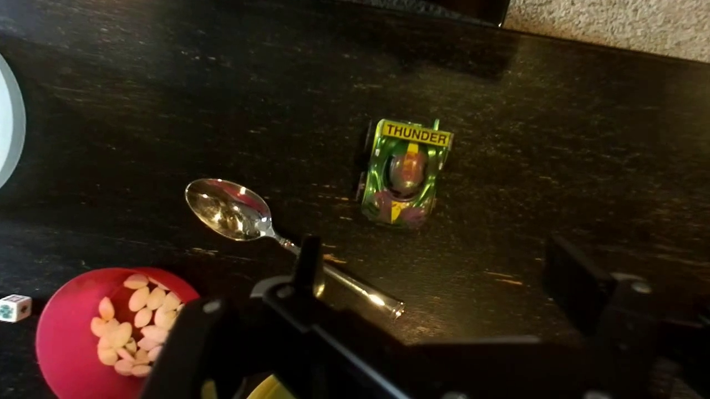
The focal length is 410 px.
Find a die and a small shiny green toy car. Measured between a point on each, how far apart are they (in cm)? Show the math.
Die: pixel (15, 307), depth ≈ 32.3 cm
Small shiny green toy car: pixel (404, 171), depth ≈ 28.2 cm
Difference across the image ≈ 32.1 cm
Depth difference = 32.3 − 28.2 = 4.1 cm
Distance = √(difference across the image² + depth difference²) = √(32.1² + 4.1²) = 32.4 cm
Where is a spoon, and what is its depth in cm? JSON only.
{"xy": [227, 210], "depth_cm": 31.3}
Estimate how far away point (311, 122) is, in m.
0.32
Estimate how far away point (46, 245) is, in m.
0.34
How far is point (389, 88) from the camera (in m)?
0.32
